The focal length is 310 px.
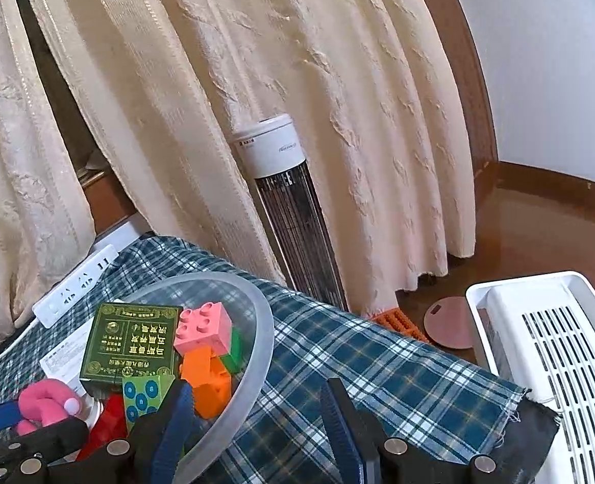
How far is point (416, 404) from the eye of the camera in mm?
132

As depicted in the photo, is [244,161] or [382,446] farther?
[244,161]

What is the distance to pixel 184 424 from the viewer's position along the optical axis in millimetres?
89

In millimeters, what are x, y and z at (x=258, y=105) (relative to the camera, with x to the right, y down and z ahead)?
(-84, -333, 707)

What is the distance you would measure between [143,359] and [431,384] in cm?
17.0

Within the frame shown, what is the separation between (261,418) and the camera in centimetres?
15.6

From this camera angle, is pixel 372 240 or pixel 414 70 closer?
pixel 372 240

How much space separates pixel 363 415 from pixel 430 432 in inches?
2.37

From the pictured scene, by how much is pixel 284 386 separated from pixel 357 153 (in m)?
0.687

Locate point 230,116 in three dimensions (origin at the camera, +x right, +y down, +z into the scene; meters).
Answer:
(-0.125, -0.258, 0.593)

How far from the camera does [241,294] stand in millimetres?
228

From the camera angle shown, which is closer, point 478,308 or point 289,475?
point 289,475

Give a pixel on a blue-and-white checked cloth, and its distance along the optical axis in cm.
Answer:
(308,354), 18.8 cm

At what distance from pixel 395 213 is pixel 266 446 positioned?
3.251ft

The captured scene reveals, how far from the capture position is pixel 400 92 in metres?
0.916

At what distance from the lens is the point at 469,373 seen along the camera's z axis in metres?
0.138

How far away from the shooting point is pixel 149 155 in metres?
0.552

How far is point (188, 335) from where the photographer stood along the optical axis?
0.180m
